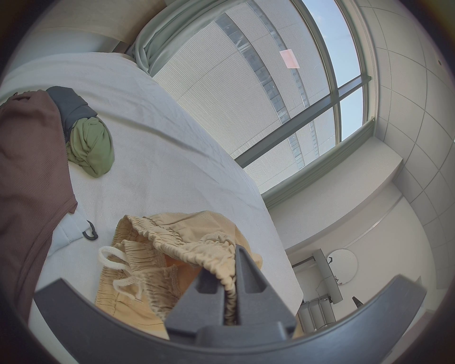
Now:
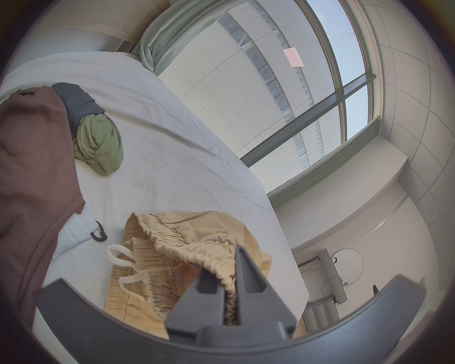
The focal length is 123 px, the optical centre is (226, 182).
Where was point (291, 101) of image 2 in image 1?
[287, 102]
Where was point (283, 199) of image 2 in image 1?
[277, 199]
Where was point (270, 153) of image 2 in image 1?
[264, 154]
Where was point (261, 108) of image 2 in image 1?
[256, 109]
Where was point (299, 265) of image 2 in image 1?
[293, 265]
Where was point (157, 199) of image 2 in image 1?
[147, 200]
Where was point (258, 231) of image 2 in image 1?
[250, 232]
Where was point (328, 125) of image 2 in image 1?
[324, 126]
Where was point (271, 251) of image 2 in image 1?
[263, 251]
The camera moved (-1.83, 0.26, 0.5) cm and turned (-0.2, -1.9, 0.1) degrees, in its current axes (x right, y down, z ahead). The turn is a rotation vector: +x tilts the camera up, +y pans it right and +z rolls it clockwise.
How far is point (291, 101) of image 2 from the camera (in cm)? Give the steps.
In image 1: (287, 102)
Lens distortion: too large to triangulate
Estimated depth ≈ 111.6 cm
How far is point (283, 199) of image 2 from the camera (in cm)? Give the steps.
In image 1: (277, 199)
Lens distortion: small
Without the rotation = (277, 199) rotated by (0.2, 1.9, -0.1) degrees = (282, 199)
Shift in x = 282 − 283 = -1 px, too small to triangulate
Estimated depth ≈ 195.5 cm
